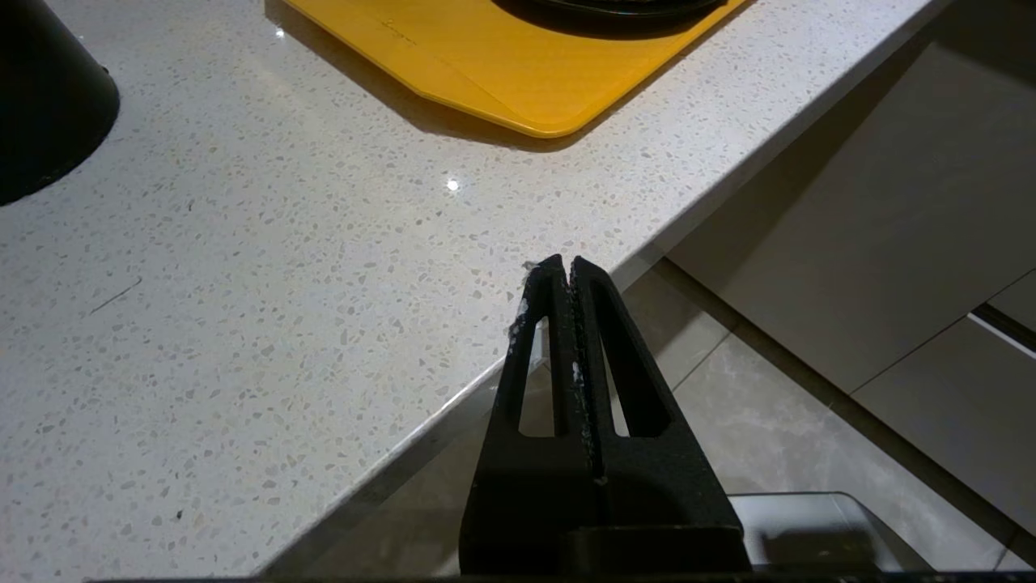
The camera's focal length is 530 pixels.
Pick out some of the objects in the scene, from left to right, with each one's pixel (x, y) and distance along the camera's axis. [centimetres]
black cylindrical container: [57, 104]; 27.1 cm
yellow cutting board: [477, 58]; 33.1 cm
white cabinet: [910, 204]; 67.8 cm
white cabinet: [965, 397]; 77.4 cm

